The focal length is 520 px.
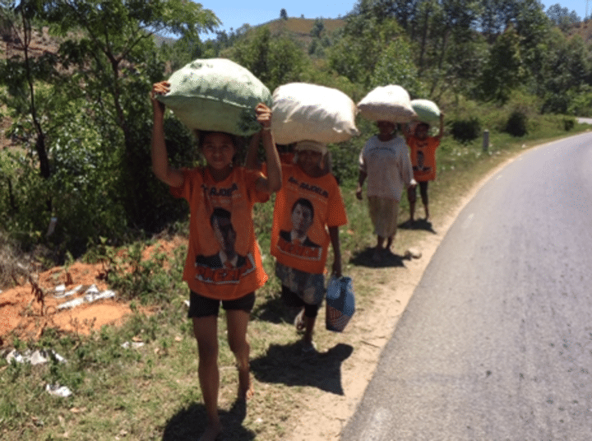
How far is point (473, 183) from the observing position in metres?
13.4

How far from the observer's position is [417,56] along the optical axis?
30312 millimetres

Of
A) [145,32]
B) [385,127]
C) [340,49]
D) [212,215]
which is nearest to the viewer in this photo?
[212,215]

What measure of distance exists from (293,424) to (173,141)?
6268 millimetres

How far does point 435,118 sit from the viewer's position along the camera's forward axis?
28.2ft

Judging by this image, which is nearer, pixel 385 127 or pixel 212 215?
pixel 212 215

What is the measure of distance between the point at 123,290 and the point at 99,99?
3.94 m

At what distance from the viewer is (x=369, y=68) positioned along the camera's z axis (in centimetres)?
2397

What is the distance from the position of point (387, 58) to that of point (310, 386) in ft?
55.8

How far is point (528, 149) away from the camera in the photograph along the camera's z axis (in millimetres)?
24656

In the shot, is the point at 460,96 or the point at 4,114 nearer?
the point at 4,114

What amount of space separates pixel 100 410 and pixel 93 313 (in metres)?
1.75

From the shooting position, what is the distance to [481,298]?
17.9 feet

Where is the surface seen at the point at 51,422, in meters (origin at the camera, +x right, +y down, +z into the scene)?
(-1.45, 1.20, 3.11)

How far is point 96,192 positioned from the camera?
7984mm

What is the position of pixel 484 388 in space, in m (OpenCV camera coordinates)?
(1.34, 1.19, 3.71)

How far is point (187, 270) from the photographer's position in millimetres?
3072

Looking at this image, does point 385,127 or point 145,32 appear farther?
point 145,32

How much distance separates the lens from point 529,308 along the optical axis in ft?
16.9

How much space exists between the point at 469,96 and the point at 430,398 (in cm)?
3001

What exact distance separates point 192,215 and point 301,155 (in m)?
1.32

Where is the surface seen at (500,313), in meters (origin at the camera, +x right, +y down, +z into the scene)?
(1.98, 0.89, 5.06)

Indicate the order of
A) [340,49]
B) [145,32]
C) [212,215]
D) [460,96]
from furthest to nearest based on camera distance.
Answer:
[460,96] → [340,49] → [145,32] → [212,215]
